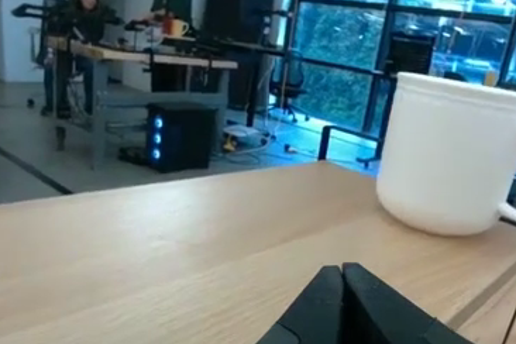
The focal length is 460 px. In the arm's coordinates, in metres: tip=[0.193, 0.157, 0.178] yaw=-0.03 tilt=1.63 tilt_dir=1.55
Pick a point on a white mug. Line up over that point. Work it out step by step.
White mug: at (463, 127)
Going straight down, the gripper lands: below the image
Error right in the image ≈ 0.080 m
Error up in the image ≈ 0.161 m
Image right, in the arm's axes = (cos(yaw), sin(yaw)) = (cos(-0.03), sin(-0.03)) = (1.000, -0.030)
Image up, in the arm's axes = (-sin(yaw), cos(yaw)) = (0.030, 1.000)
Move = error right × image right + error up × image up = 0.080 × (1.000, -0.030) + 0.161 × (0.030, 1.000) = (0.085, 0.159) m
Goal = tip + move = (0.193, 0.157) + (0.085, 0.159) = (0.278, 0.316) m
Length of the move = √(0.085² + 0.159²) = 0.180 m
Lined up to begin with (within 0.02 m)? 0.180 ≥ 0.02, so no
